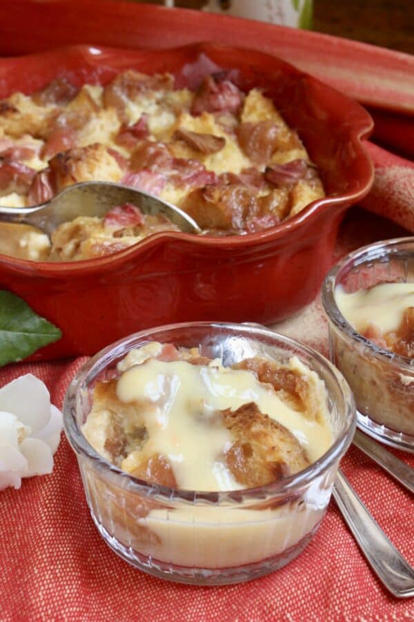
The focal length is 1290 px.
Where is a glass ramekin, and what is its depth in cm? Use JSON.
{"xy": [208, 515], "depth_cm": 42.3}
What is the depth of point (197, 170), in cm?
62.3
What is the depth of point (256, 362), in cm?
49.1
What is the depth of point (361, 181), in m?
0.577
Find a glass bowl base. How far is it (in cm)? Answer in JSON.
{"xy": [203, 574], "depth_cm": 44.3}
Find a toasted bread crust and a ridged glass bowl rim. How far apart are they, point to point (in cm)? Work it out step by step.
Toasted bread crust: at (261, 447), depth ≈ 44.2 cm
Ridged glass bowl rim: at (206, 496), depth ≈ 41.9 cm
Gap across the image ≈ 2.3 cm
Depth gap = 44.2 − 41.9 = 2.3 cm
Total distance = √(gap across the image² + depth gap²) = √(2.3² + 2.3²) = 3.3 cm
